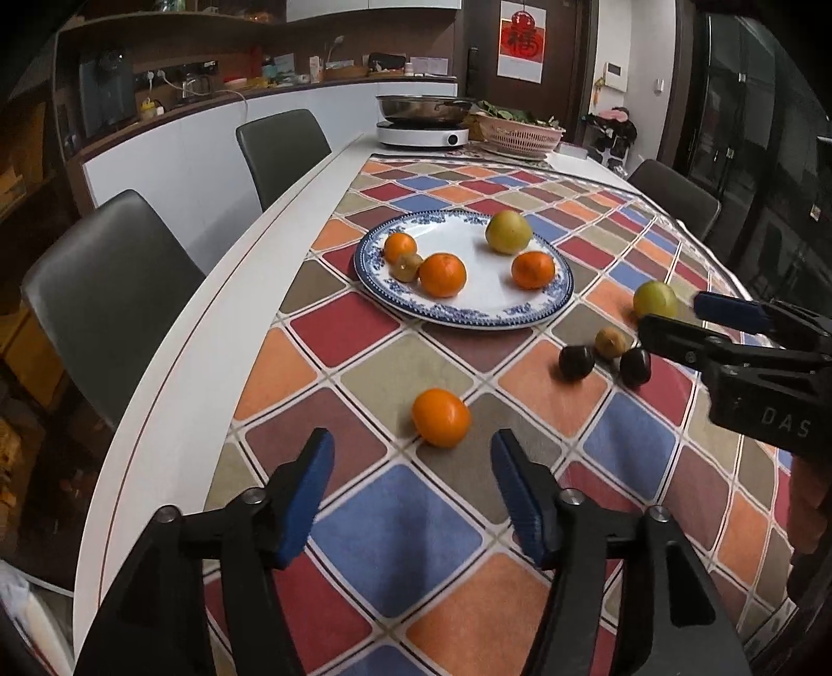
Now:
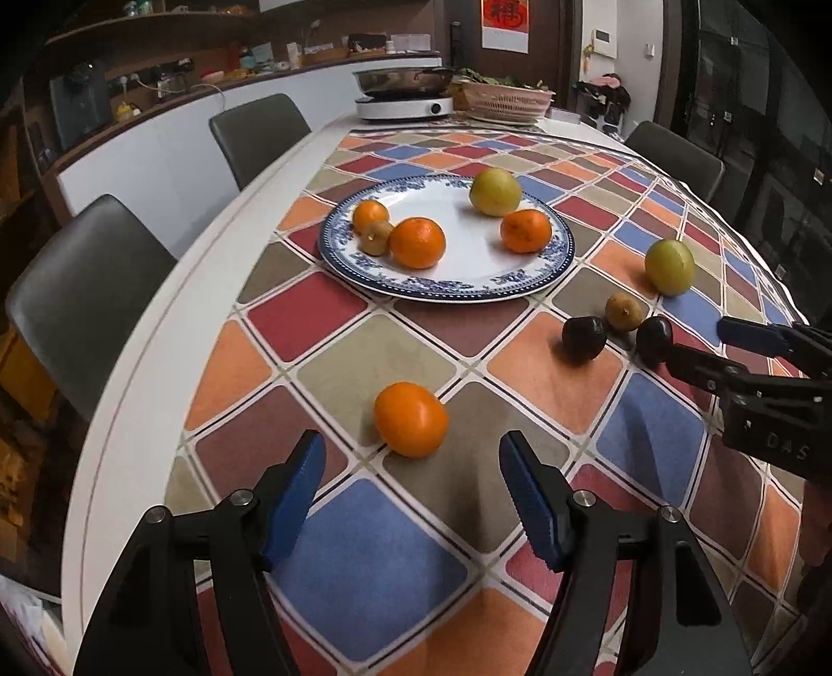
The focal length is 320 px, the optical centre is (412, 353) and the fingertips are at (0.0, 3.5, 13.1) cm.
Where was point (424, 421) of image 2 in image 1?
[454, 418]
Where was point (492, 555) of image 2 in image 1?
[502, 526]
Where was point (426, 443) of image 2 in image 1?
[455, 435]
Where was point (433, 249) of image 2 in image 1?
[456, 282]
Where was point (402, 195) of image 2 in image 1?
[426, 228]
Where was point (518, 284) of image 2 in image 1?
[525, 315]
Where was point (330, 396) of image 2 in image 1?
[370, 398]
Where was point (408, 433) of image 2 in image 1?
[441, 427]
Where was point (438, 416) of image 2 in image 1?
[464, 415]
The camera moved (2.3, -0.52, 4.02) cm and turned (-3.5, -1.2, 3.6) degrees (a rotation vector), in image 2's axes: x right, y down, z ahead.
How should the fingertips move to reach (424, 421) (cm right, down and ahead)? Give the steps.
Match in image 1: (454, 418)
Lens distortion: small
Without the rotation = (454, 418) rotated by (3.5, 1.2, -3.6) degrees = (464, 395)
Parallax in x = 464 - 424 = 40 px
Pixels from centre = 464 - 412 = 52 px
Depth = (focal length · move right - pixels from centre · move ahead) / parallax = (320 · 2.3 - 52 · 4.02) / 40 = (736 - 209.04) / 40 = 526.96 / 40 = 13.2 cm
Right of the camera = (x - centre x) · depth / focal length = (424 - 412) · 13.2 / 320 = 0.5 cm
Down from the camera = (y - centre y) · depth / focal length = (421 - 353) · 13.2 / 320 = 2.8 cm
From the fingertips = (right, down, depth) - fingertips = (0.5, 2.8, 13.2) - (0.0, 3.5, 13.1) = (0.5, -0.7, 0.1) cm
Between the fingers? yes
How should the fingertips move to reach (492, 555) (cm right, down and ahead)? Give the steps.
Match in image 1: (502, 526)
Lens distortion: too large to triangulate
Depth ≈ 11.4 cm
Right of the camera ≈ 3.4 cm
Down from the camera ≈ 8.6 cm
From the fingertips = (right, down, depth) - fingertips = (3.4, 8.6, 11.4) - (0.0, 3.5, 13.1) = (3.4, 5.1, -1.7) cm
Between the fingers? no
